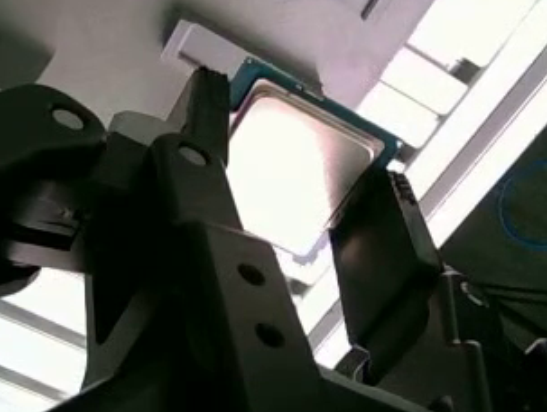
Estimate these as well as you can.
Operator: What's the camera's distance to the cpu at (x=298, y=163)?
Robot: I'd estimate 14.8 cm.
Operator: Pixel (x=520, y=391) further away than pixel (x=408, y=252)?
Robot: No.
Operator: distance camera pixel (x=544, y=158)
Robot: I'd say 126.9 cm.
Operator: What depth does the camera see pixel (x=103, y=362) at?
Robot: About 10.1 cm from the camera.
